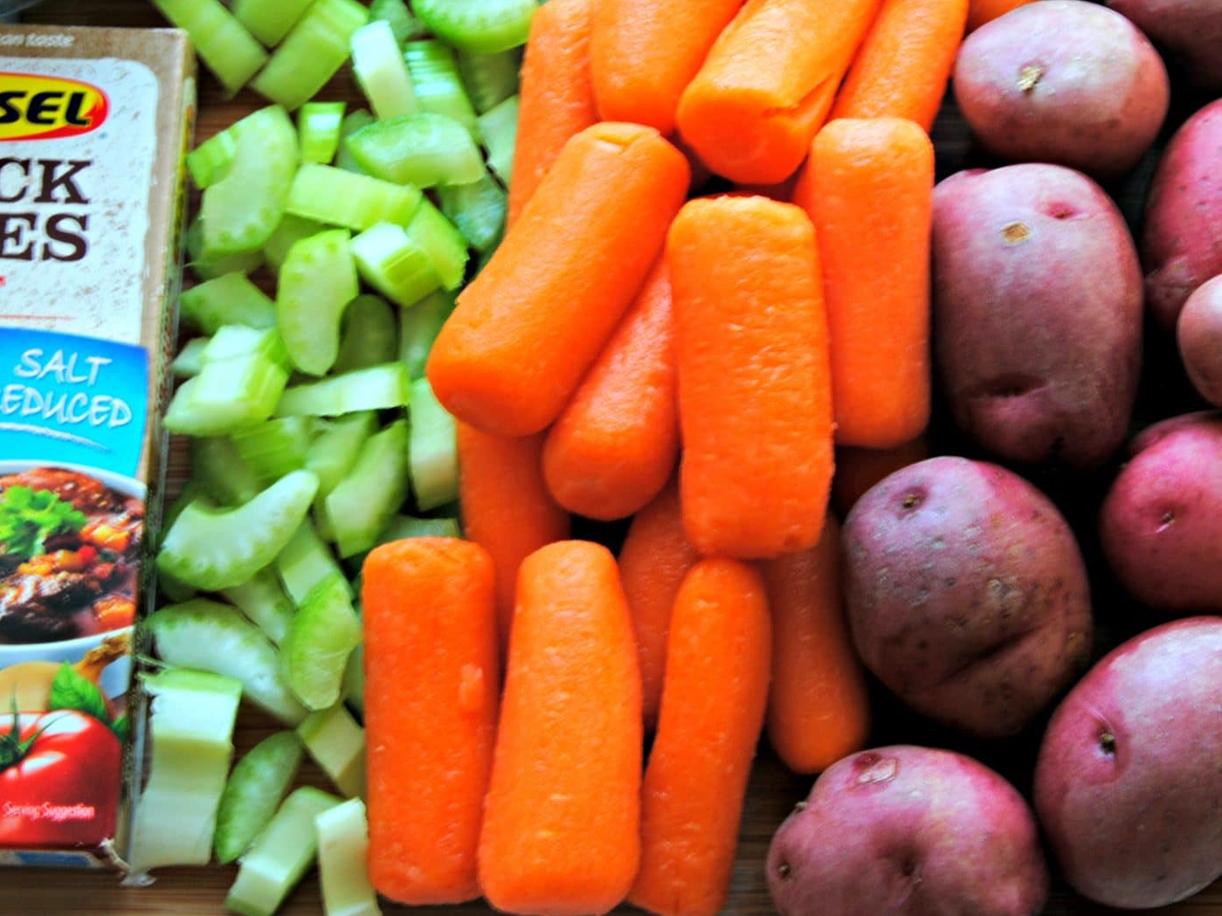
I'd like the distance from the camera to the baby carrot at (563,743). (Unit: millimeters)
It's 330 mm away.

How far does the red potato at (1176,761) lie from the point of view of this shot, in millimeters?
Around 319 mm.

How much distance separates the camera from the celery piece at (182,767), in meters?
It's 0.348 m away.

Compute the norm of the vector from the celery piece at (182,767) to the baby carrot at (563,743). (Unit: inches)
Roughly 2.5 in.

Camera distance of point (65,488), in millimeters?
Depth: 352 mm.

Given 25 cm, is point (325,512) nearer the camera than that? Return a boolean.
false

